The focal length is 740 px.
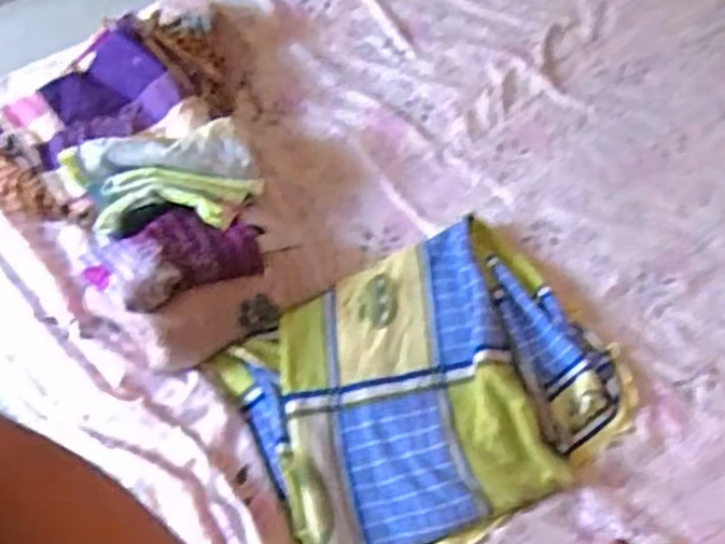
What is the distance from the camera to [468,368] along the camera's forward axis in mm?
917

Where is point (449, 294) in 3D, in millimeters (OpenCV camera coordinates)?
(116, 30, 977)

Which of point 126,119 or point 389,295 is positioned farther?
point 126,119

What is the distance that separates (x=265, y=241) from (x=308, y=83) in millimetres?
341

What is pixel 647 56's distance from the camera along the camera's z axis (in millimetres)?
1238

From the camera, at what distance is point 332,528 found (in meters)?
0.845

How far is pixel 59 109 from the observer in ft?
3.797

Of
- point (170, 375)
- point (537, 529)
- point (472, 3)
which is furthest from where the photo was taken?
point (472, 3)

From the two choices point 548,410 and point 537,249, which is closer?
point 548,410

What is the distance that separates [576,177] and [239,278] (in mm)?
533

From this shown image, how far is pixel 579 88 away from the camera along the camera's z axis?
1.248m

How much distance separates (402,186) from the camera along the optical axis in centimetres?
114.4

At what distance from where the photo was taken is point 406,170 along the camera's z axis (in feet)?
3.813

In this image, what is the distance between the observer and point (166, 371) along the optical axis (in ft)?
3.129

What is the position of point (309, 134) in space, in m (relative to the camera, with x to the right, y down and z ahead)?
(-0.078, -0.213, 1.185)

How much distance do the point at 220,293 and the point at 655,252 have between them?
1.977 feet

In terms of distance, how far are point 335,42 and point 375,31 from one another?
71 millimetres

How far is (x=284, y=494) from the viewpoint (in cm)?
88.1

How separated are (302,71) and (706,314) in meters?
0.748

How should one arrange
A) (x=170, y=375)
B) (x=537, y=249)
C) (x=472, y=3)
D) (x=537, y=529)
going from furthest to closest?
(x=472, y=3) → (x=537, y=249) → (x=170, y=375) → (x=537, y=529)

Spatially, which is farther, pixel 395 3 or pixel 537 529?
pixel 395 3

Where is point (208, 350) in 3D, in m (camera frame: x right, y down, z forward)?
(-0.189, 0.099, 0.958)

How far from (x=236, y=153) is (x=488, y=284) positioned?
0.383m
